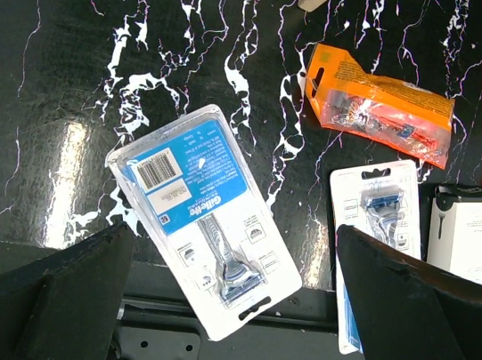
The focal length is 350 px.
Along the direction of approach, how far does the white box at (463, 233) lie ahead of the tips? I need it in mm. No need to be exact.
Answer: 111 millimetres.
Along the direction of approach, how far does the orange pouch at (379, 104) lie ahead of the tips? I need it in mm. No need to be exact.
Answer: 180 millimetres.
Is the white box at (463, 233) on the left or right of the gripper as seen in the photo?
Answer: Right.
